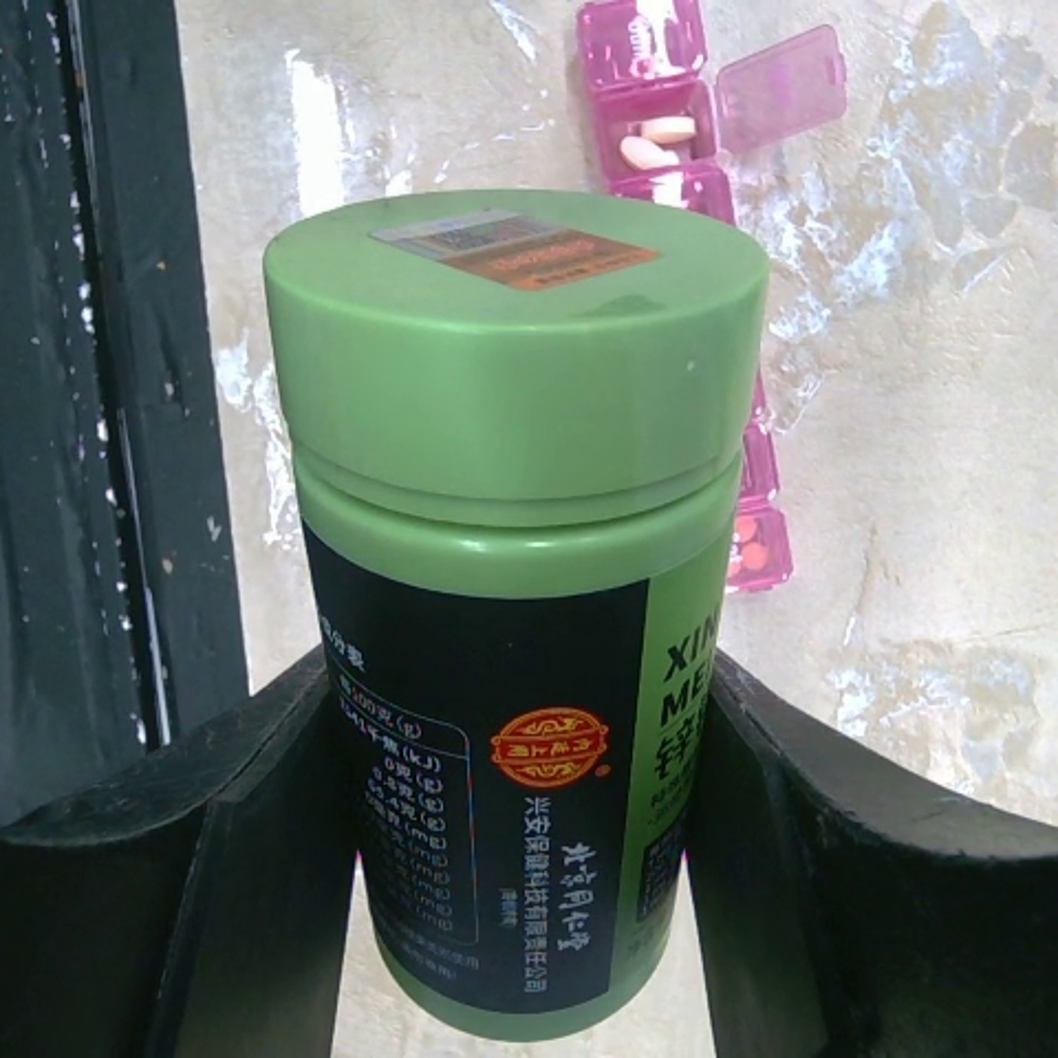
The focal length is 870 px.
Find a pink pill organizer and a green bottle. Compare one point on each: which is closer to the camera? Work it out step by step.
Pink pill organizer: at (642, 49), depth ≈ 27.9 cm
Green bottle: at (516, 369), depth ≈ 6.7 cm
Compare the depths: 6.7 < 27.9
Closer: green bottle
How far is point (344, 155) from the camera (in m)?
0.305
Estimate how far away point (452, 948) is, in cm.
11.3
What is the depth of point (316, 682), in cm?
11.4
